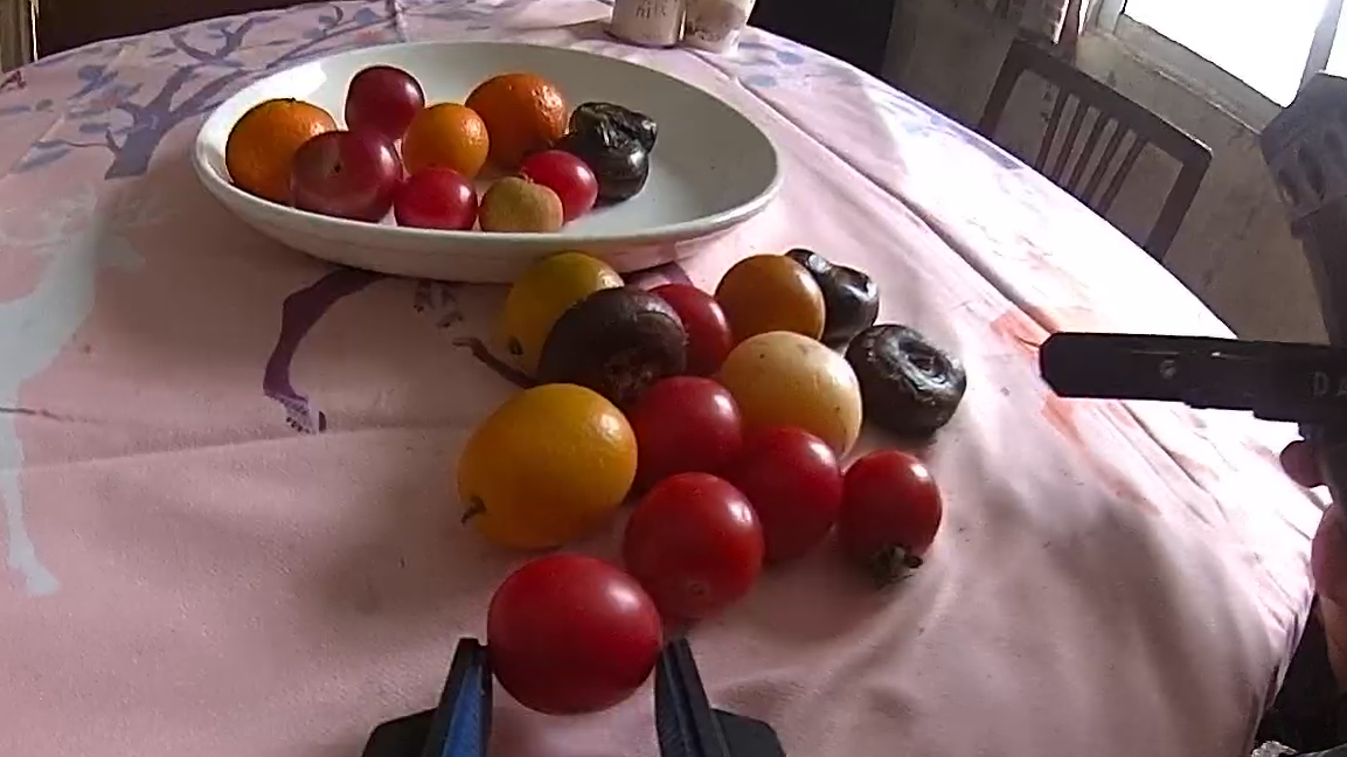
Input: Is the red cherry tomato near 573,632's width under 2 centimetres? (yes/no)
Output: No.
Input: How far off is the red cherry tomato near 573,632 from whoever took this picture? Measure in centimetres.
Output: The red cherry tomato near 573,632 is at a depth of 11.4 centimetres.
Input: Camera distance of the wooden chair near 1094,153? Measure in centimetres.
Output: From where the picture was taken, the wooden chair near 1094,153 is about 75.9 centimetres away.
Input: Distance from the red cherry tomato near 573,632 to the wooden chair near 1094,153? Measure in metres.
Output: The wooden chair near 1094,153 and the red cherry tomato near 573,632 are 1.120 metres apart.
